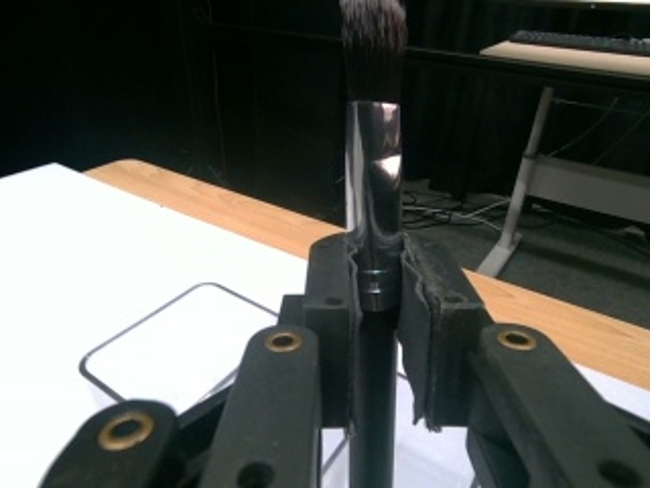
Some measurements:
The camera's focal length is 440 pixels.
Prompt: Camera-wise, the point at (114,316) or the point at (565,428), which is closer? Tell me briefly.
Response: the point at (565,428)

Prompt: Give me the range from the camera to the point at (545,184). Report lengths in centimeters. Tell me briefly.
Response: Estimated at 152 cm.

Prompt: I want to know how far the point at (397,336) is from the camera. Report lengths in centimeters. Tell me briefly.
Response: Estimated at 10 cm.

